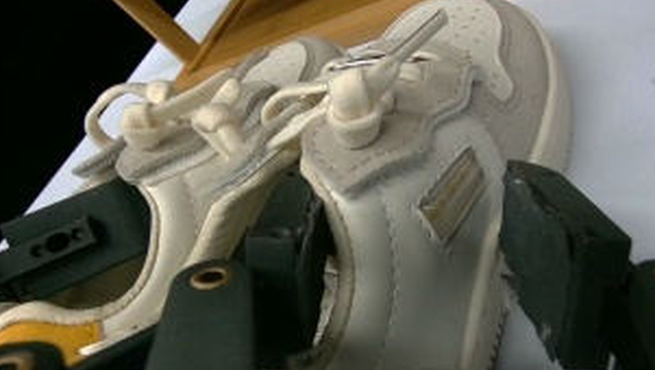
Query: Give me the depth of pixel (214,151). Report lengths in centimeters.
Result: 10.8 cm
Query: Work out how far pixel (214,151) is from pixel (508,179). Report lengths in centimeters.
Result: 6.3 cm
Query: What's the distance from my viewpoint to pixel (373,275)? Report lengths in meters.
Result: 0.081 m
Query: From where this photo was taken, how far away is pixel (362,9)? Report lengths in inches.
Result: 9.9 in
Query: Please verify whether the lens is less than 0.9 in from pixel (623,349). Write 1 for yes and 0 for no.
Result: 0
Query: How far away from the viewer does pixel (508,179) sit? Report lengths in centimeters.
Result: 8.8 cm
